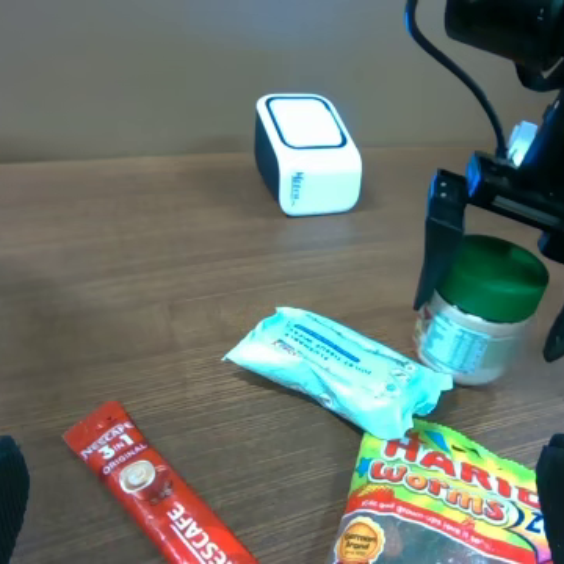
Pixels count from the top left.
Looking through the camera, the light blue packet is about 32.3 centimeters away.
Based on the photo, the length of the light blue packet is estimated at 12.0 centimeters.
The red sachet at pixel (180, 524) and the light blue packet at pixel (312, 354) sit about 12.6 centimeters from each other.
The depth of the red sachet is 24.1 centimeters.
